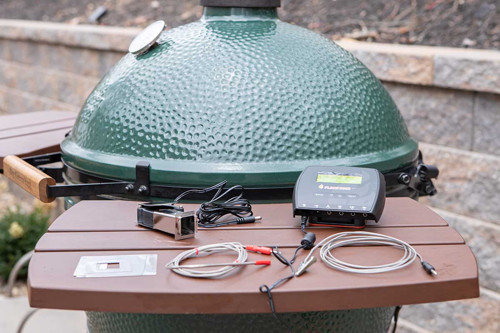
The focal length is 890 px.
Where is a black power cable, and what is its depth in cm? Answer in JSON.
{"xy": [222, 207], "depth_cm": 131.8}
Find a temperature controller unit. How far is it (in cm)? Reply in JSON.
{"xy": [339, 195], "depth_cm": 128.7}
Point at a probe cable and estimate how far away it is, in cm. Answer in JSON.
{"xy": [362, 241], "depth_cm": 123.2}
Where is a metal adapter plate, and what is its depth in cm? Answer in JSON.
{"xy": [118, 266], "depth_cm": 116.8}
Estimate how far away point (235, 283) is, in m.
1.128
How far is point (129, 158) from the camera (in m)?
1.448
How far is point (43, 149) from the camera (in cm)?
171.4
